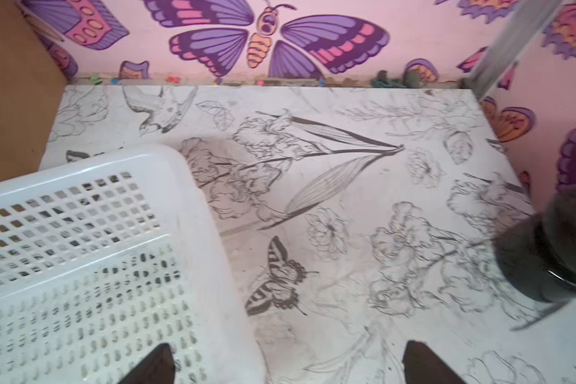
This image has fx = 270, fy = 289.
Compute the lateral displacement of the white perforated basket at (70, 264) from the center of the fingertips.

left 230mm

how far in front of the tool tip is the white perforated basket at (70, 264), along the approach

161mm

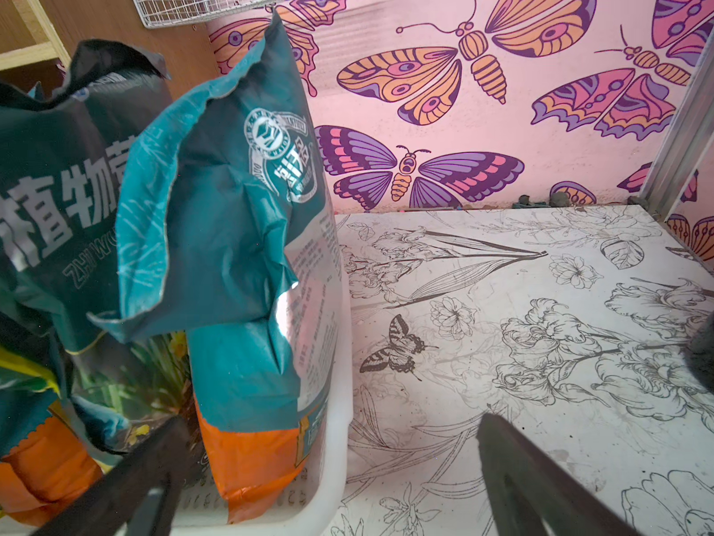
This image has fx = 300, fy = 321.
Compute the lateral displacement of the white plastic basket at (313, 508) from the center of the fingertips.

left 12mm

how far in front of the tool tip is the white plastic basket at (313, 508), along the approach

29mm

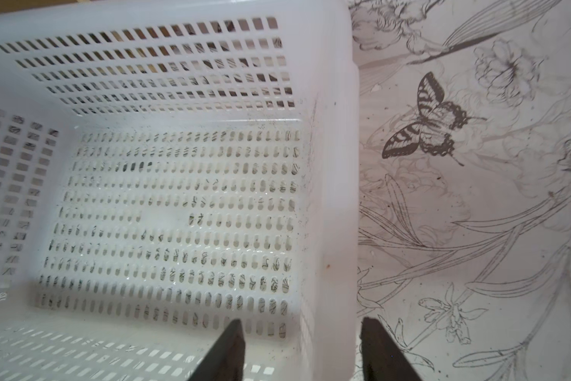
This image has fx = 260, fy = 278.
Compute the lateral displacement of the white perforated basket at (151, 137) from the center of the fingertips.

left 165mm

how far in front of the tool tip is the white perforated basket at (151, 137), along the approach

205mm

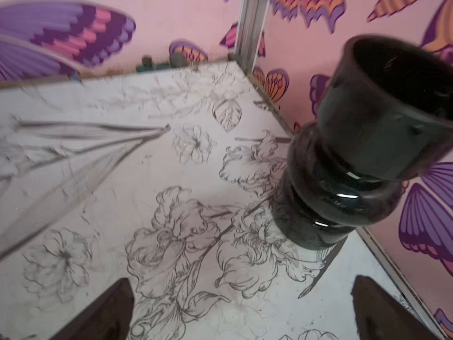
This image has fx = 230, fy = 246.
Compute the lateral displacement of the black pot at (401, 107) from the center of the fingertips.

right 81mm

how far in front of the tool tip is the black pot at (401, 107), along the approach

58mm

